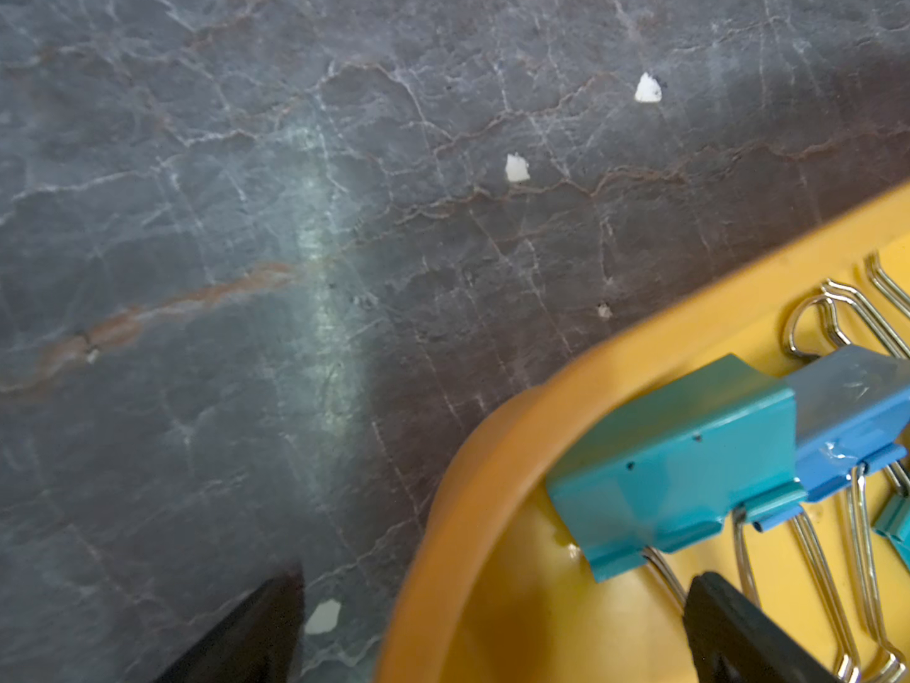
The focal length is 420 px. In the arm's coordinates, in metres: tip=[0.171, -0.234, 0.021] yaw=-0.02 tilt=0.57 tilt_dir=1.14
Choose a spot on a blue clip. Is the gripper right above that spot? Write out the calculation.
Blue clip: at (688, 454)
Spot straight below the gripper: (484, 577)
Offset right in the image ≈ 0.039 m
Offset up in the image ≈ 0.029 m
Image right, in the arm's axes = (cos(yaw), sin(yaw)) = (cos(-0.02), sin(-0.02)) = (1.000, -0.020)
Image up, in the arm's axes = (-sin(yaw), cos(yaw)) = (0.020, 1.000)
Move = offset right × image right + offset up × image up = 0.039 × (1.000, -0.020) + 0.029 × (0.020, 1.000) = (0.040, 0.028) m
Target = tip + move = (0.171, -0.234) + (0.040, 0.028) = (0.211, -0.206) m
Length of the move = √(0.040² + 0.028²) = 0.049 m
Lined up (within 0.02 m)? 0.049 ≥ 0.02, so no
